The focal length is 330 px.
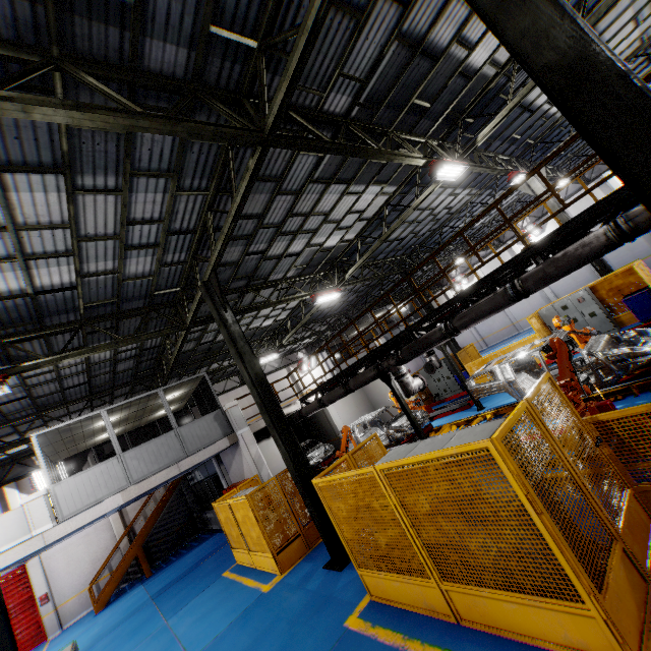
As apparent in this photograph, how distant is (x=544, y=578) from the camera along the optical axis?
11.4 feet

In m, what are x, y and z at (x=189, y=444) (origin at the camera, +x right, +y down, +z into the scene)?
(-5.41, 4.72, 12.97)

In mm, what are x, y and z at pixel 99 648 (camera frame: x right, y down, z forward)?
(-7703, 10992, 11078)

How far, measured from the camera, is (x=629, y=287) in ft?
44.2

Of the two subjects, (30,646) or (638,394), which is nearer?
(638,394)

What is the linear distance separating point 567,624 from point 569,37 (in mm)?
5462

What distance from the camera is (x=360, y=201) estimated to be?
40.1 feet

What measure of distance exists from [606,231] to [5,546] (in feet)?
55.6

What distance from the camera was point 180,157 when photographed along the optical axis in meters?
6.65

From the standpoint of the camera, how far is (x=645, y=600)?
338cm

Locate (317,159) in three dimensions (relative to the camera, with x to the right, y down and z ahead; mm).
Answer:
(-209, -4551, 8906)

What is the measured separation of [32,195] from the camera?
5.91 meters

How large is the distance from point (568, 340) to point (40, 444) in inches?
861

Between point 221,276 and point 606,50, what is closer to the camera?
point 606,50

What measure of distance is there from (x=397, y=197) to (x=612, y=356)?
9143 millimetres

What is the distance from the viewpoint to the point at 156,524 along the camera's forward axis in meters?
20.6

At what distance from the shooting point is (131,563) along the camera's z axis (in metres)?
19.1

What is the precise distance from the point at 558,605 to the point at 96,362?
15.1 m

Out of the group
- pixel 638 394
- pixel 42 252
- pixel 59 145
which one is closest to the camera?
pixel 59 145

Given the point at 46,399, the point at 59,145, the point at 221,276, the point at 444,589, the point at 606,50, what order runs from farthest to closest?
the point at 46,399 > the point at 221,276 > the point at 59,145 > the point at 444,589 > the point at 606,50

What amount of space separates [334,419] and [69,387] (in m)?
13.9

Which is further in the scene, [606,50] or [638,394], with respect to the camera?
[638,394]

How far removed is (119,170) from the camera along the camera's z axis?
632 centimetres
